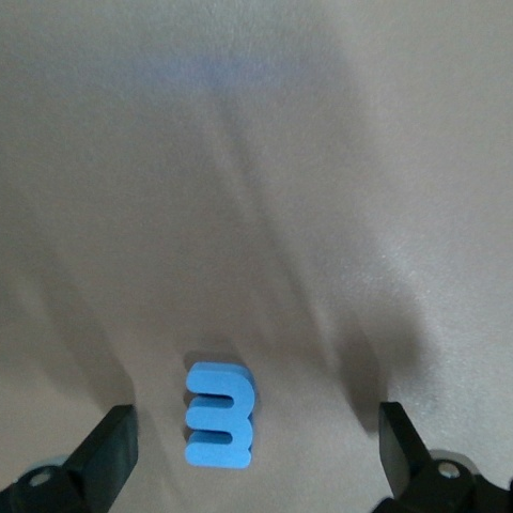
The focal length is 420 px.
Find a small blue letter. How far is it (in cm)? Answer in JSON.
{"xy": [220, 414], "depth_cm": 14.5}
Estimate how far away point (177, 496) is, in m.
0.159
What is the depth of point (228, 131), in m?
0.140
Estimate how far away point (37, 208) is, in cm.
14.4
